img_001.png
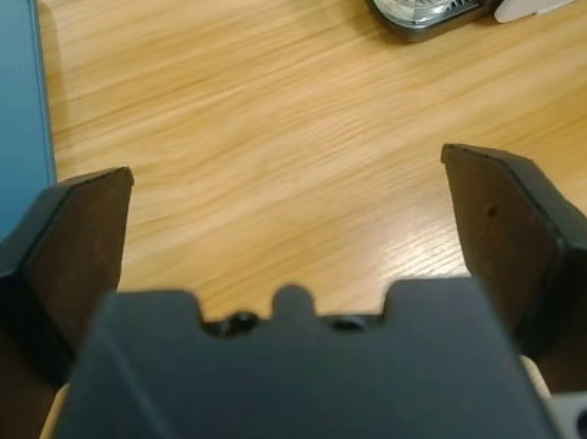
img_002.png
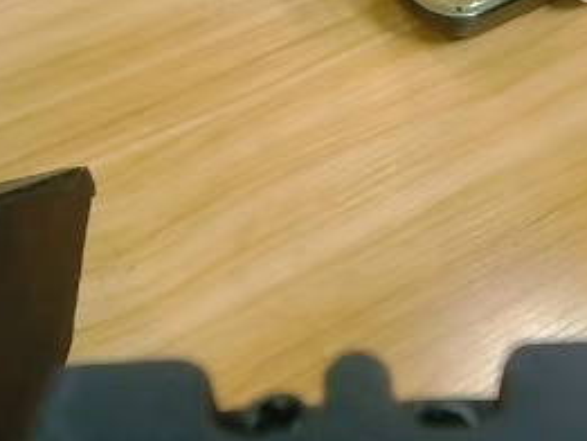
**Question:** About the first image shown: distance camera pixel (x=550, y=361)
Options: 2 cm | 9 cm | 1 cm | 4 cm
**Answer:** 9 cm

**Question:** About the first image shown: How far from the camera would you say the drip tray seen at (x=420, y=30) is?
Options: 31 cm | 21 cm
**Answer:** 31 cm

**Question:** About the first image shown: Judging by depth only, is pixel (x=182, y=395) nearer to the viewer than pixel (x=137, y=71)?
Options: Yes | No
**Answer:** Yes

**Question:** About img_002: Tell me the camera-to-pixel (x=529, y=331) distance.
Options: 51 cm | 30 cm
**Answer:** 30 cm

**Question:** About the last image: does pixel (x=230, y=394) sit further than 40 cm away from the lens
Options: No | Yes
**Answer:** No

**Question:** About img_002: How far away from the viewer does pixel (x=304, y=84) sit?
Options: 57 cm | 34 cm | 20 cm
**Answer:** 34 cm

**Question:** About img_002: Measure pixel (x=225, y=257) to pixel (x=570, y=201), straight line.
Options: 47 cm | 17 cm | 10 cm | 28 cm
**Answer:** 17 cm

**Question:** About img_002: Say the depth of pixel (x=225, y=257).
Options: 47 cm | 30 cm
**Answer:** 30 cm

